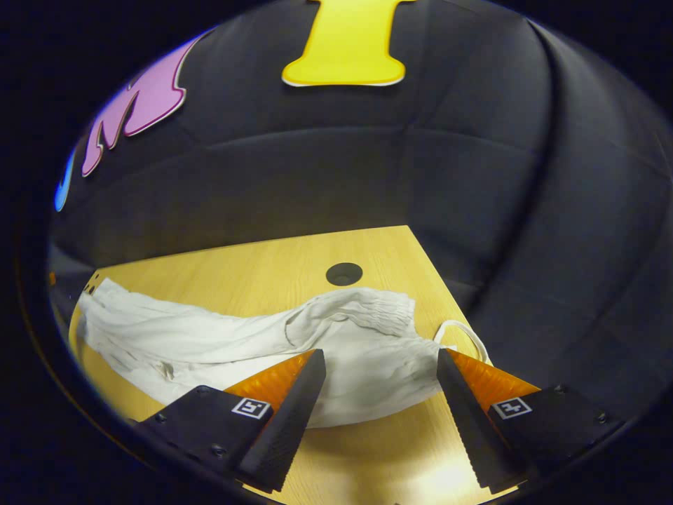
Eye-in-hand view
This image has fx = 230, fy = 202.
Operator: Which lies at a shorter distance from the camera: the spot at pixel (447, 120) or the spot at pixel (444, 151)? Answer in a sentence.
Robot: Of the spot at pixel (444, 151) and the spot at pixel (447, 120), the one nearer the lens is the spot at pixel (447, 120).
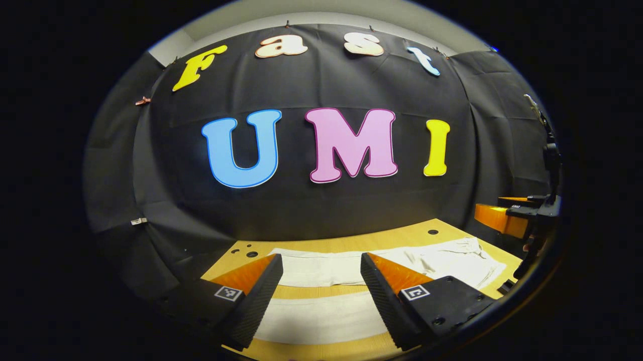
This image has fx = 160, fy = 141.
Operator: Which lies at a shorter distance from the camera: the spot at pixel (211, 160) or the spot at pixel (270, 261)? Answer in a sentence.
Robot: Of the spot at pixel (270, 261) and the spot at pixel (211, 160), the one nearer the lens is the spot at pixel (270, 261).
